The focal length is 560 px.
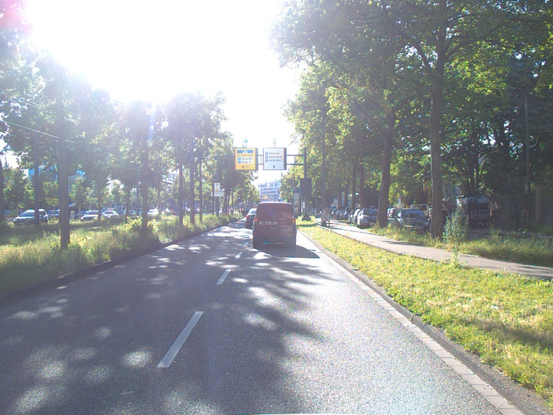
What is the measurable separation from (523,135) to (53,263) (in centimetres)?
4172

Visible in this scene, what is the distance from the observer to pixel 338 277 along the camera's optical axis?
1271cm

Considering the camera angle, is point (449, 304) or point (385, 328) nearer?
point (385, 328)

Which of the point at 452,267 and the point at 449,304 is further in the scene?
the point at 452,267

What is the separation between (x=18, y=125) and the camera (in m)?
35.6

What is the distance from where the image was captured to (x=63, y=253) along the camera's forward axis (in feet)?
47.8

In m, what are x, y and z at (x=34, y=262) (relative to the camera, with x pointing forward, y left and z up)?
(12.18, 5.18, -1.13)

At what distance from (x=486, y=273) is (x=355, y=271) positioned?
3547 mm

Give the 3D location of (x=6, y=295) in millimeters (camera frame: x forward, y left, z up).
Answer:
(9082, 4320, -1342)

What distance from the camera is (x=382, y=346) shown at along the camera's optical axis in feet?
21.1

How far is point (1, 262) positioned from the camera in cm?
1216

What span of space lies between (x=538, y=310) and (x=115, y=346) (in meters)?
5.32

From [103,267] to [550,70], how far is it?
2036 centimetres

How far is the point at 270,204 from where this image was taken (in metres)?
21.7

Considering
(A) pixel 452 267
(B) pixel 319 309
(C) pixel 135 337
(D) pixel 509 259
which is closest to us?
(C) pixel 135 337

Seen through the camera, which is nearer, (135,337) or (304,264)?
(135,337)

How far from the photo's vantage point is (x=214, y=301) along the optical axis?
9327 mm

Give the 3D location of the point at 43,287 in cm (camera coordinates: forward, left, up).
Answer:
(1020, 419, -136)

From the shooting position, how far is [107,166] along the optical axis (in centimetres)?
5294

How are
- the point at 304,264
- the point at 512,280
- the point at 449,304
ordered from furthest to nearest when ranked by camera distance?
the point at 304,264 → the point at 512,280 → the point at 449,304

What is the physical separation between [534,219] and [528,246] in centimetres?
2725

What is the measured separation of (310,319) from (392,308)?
1616 millimetres

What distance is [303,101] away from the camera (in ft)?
141
